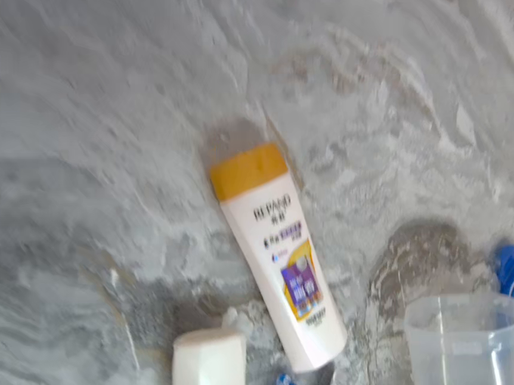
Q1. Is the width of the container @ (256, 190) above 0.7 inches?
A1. Yes.

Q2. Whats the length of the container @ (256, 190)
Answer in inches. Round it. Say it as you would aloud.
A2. Five inches.

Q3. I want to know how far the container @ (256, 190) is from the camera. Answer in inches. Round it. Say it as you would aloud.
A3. Eight inches.

